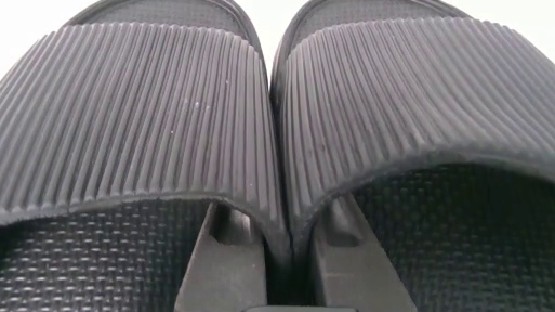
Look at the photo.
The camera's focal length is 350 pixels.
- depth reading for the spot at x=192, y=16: 5.4 inches
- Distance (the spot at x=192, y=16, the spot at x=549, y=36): 15.9 inches
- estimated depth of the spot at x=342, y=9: 5.9 inches
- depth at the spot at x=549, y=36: 15.1 inches
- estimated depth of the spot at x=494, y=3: 13.9 inches
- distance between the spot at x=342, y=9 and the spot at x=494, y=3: 11.3 inches
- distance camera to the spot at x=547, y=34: 15.0 inches
